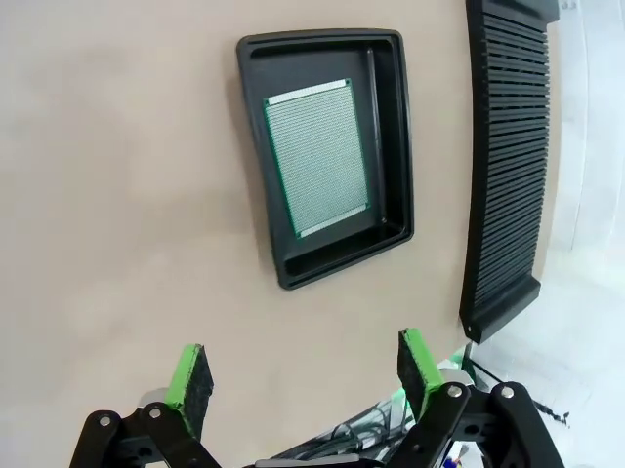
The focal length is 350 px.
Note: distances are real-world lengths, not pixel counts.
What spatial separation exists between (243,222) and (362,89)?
0.147m

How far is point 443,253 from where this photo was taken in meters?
0.401

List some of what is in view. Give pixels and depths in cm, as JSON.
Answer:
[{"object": "BCB", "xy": [317, 156], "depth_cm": 27.6}]

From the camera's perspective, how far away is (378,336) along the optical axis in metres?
0.390

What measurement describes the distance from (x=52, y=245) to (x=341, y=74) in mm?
250

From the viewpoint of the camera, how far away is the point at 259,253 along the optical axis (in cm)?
28.0

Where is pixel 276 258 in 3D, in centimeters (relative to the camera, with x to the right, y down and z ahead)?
(-2.5, 1.5, 25.7)

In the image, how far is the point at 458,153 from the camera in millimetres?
360

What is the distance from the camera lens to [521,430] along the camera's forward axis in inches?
2.92

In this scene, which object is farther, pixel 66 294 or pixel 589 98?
pixel 589 98

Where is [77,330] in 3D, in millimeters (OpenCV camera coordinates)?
(-177, 69, 221)

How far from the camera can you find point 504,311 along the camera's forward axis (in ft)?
1.519

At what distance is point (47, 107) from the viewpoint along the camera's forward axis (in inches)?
6.61

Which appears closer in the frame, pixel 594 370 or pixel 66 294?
pixel 66 294

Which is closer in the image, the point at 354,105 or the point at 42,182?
the point at 42,182

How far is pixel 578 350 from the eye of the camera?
4.318 ft

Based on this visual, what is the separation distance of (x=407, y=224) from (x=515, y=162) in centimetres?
20.5

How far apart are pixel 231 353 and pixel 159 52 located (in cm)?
24.9
